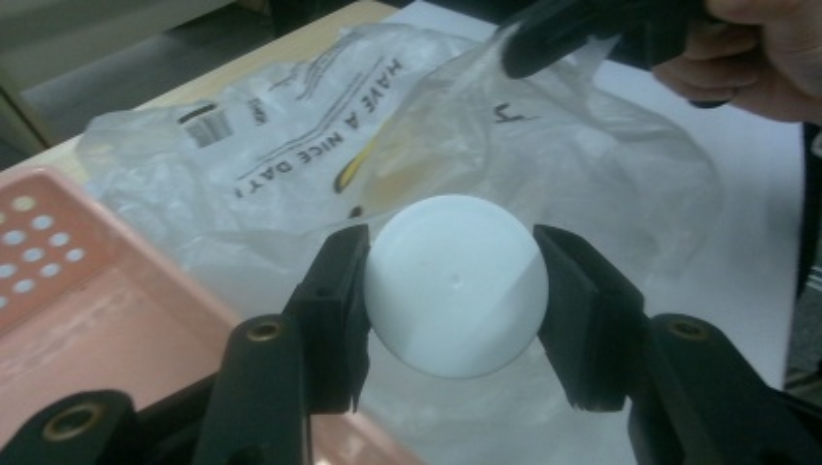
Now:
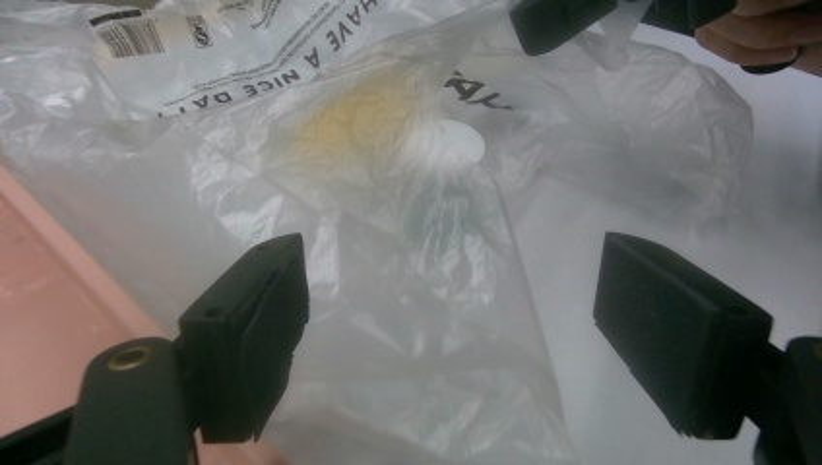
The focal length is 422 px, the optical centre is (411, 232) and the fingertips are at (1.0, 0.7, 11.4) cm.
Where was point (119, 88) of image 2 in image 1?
[204, 173]
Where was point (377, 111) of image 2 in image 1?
[415, 154]
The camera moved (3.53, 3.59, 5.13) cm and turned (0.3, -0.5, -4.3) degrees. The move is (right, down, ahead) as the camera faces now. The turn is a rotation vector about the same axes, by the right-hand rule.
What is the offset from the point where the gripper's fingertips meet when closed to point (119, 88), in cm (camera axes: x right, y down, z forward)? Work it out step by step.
In image 1: (204, 173)
Lens distortion: small
Corrected for the turn = (204, 173) rotated by (-0.3, 0.5, 4.3) degrees = (214, 160)
Parallax in x = 214 - 119 = 95 px
Pixels from centre = 214 - 411 = -197 px
Depth = (focal length * move right - pixels from centre * move ahead) / parallax = (422 * 3.53 - (-197) * 5.13) / 95 = (1489.66 - (-1010.61)) / 95 = 2500.27 / 95 = 26.3 cm
Right of the camera ≈ -18.4 cm
Down from the camera ≈ -9.1 cm
From the fingertips = (right, down, depth) - fingertips = (-18.4, -9.1, 26.3) - (1.0, 0.7, 11.4) = (-19.4, -9.8, 14.9) cm
Between the fingers? no
